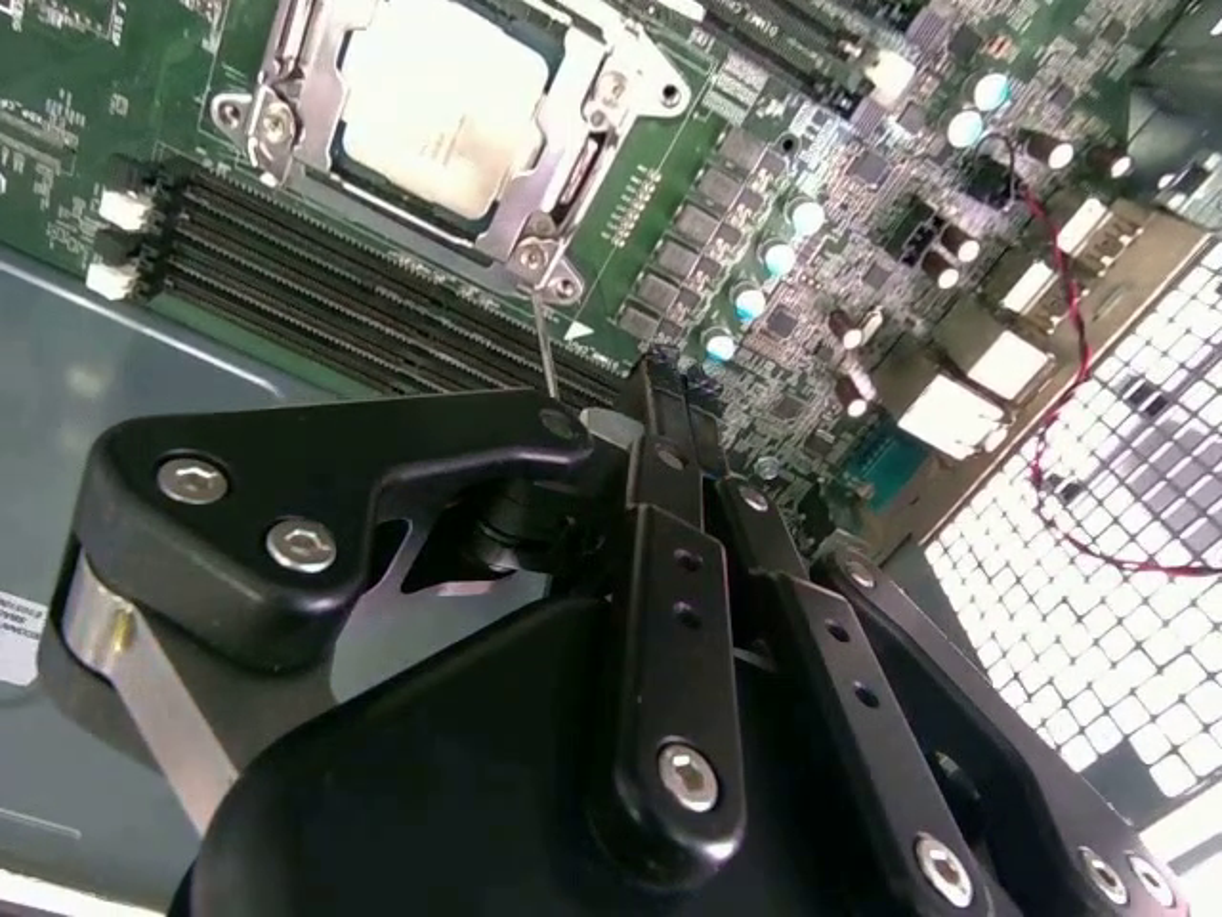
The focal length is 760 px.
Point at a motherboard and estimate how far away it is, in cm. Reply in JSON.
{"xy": [770, 191], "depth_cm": 19.5}
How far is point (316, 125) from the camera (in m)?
0.18
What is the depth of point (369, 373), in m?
0.22
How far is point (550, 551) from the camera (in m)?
0.11
